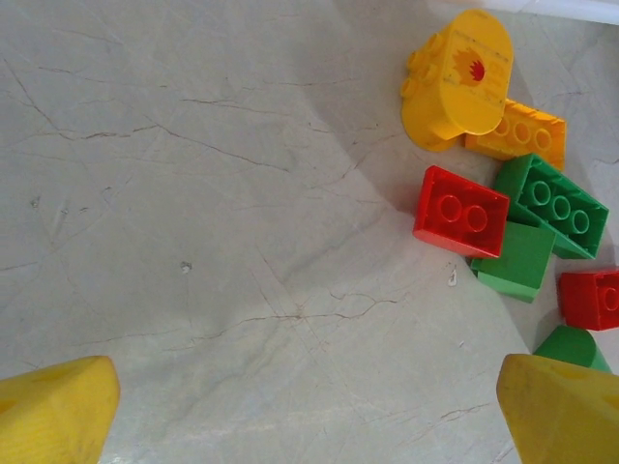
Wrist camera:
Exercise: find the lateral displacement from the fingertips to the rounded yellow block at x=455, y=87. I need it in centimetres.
right: 7
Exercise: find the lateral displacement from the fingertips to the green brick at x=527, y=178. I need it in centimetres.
right: 12
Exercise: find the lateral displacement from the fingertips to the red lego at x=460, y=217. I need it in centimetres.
right: 8
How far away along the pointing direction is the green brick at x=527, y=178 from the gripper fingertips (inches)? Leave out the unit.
5
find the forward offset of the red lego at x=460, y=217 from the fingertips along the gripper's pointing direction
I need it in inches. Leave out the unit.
4
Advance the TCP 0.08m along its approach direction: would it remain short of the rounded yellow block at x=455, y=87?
Yes.
